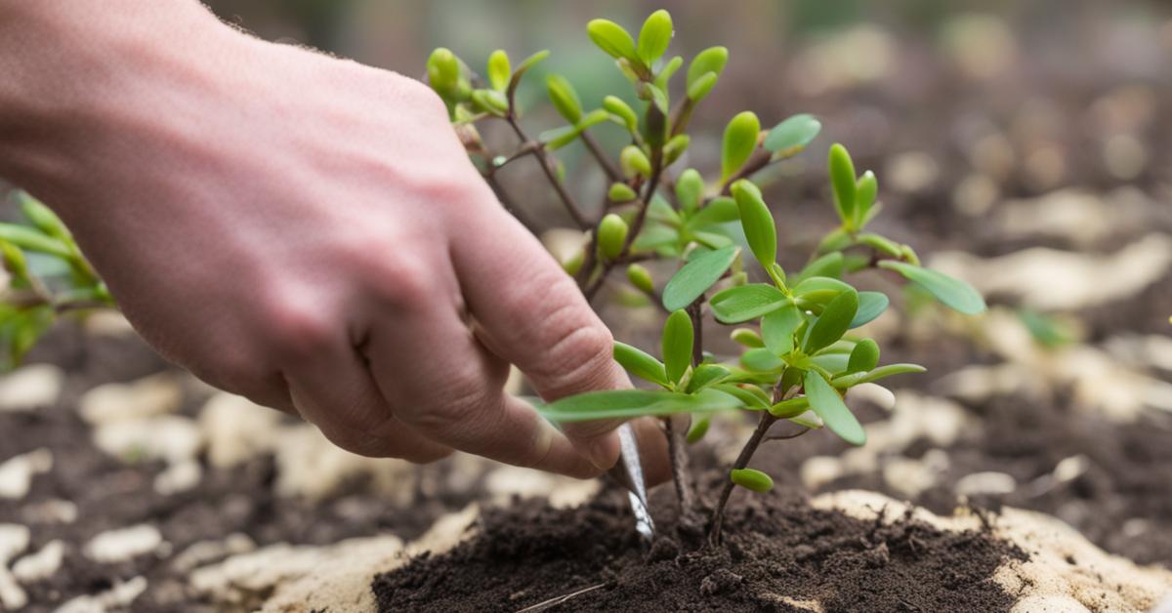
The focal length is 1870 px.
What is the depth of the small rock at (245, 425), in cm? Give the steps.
Edge pixels: (198, 422), (281, 422)
Actual size ≈ 3.4 cm
Apparent size = 281 - 198 = 83 px
Depth = focal length · actual size / apparent size = 1870 · 3.4 / 83 = 76.6 cm
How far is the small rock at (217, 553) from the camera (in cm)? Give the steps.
Edge pixels: (170, 568), (253, 540)
Actual size ≈ 3.1 cm
Apparent size = √((253 - 170)² + (568 - 540)²) = 88 px
Depth = focal length · actual size / apparent size = 1870 · 3.1 / 88 = 65.9 cm
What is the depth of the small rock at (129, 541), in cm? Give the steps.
Edge pixels: (84, 552), (163, 537)
Actual size ≈ 2.9 cm
Apparent size = √((163 - 84)² + (552 - 537)²) = 80 px
Depth = focal length · actual size / apparent size = 1870 · 2.9 / 80 = 67.8 cm
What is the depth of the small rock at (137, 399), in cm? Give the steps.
Edge pixels: (78, 410), (184, 391)
Actual size ≈ 4.7 cm
Apparent size = √((184 - 78)² + (410 - 391)²) = 108 px
Depth = focal length · actual size / apparent size = 1870 · 4.7 / 108 = 81.4 cm
